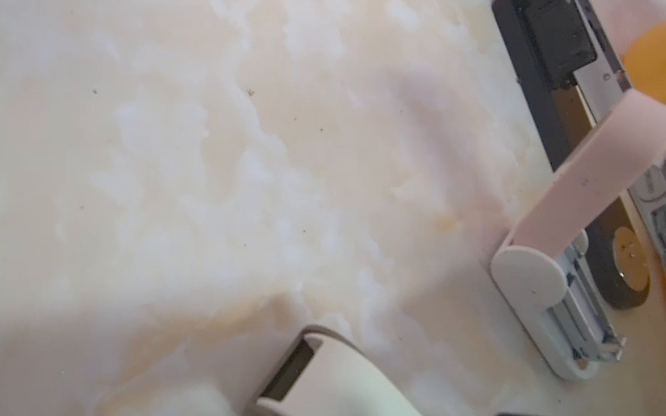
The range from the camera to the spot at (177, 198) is 12.5 cm.
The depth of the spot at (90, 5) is 12.3 cm.
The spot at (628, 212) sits 26.6 cm from the camera.
